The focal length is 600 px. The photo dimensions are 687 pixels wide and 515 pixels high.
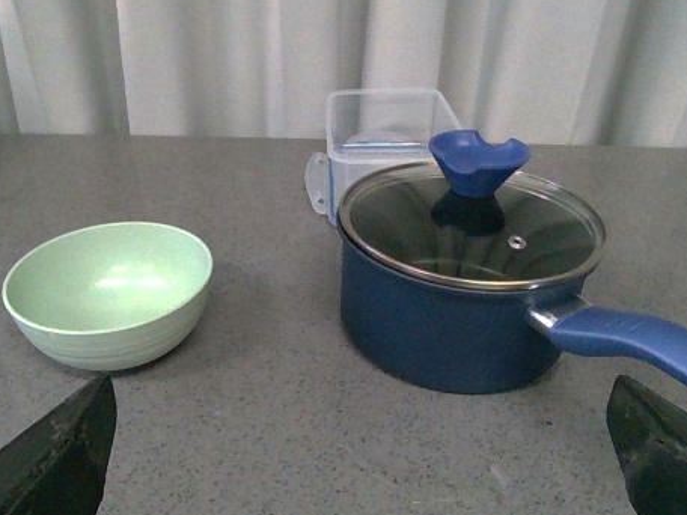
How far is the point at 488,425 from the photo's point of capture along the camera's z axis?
363 millimetres

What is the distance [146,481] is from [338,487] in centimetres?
10.3

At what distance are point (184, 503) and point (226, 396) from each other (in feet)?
0.258

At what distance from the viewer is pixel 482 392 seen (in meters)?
0.382

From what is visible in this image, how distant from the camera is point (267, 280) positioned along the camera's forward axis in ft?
1.597

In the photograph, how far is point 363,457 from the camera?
337mm

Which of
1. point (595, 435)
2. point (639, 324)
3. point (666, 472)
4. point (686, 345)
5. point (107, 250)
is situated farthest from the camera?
point (107, 250)

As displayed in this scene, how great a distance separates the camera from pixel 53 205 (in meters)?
0.594

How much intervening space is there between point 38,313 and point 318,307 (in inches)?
7.80

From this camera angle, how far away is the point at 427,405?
374 millimetres

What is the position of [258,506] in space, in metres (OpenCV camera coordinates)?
(-0.044, 0.129, 0.307)

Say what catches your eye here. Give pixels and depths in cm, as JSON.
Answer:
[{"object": "green bowl", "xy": [110, 295], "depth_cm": 44.0}]

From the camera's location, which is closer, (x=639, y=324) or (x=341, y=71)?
(x=639, y=324)

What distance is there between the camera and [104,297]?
43.9 centimetres

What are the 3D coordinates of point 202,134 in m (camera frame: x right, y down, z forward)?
(-0.189, -0.164, 0.791)

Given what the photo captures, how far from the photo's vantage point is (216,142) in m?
0.754

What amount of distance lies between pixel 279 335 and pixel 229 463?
0.116 m

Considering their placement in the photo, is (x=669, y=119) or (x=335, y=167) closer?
(x=335, y=167)
